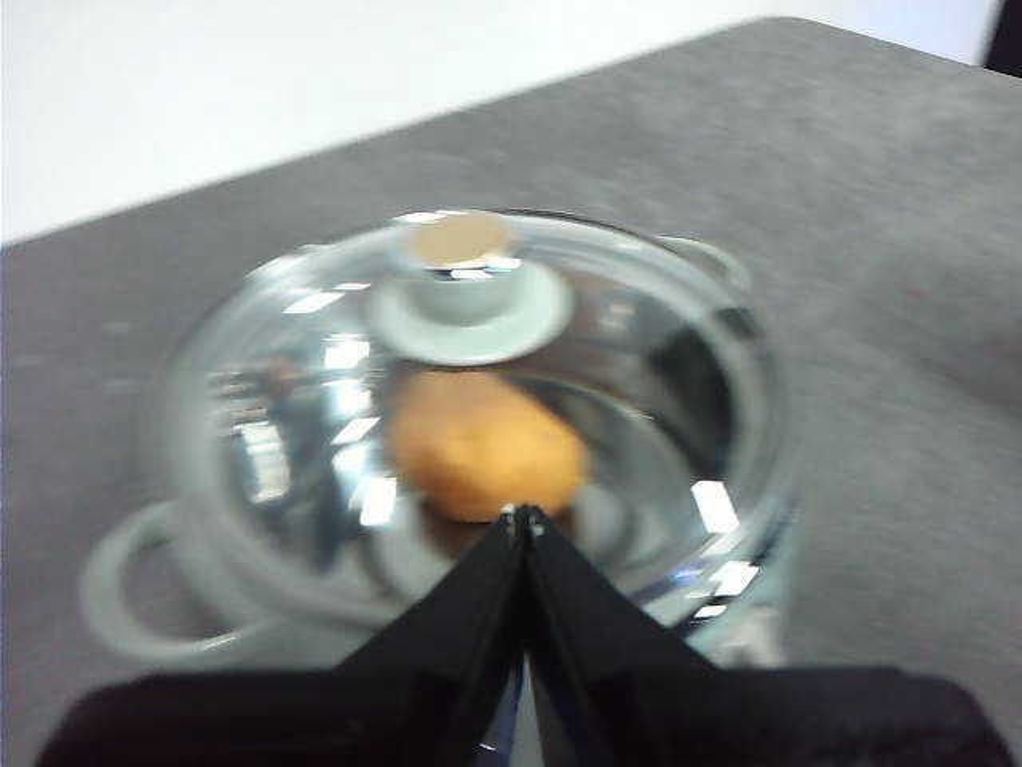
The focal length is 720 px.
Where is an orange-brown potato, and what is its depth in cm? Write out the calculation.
Position in the image: (473, 440)
Endpoints: (391, 443), (584, 450)
Size in the image = √((584 - 391)² + (450 - 443)²) = 193 px
Physical size ≈ 8.4 cm
Depth = focal length · physical size / size in the image = 720 · 8.4 / 193 = 31.3 cm
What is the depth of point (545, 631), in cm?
9.7
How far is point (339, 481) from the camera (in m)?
0.337
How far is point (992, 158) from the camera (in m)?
0.670
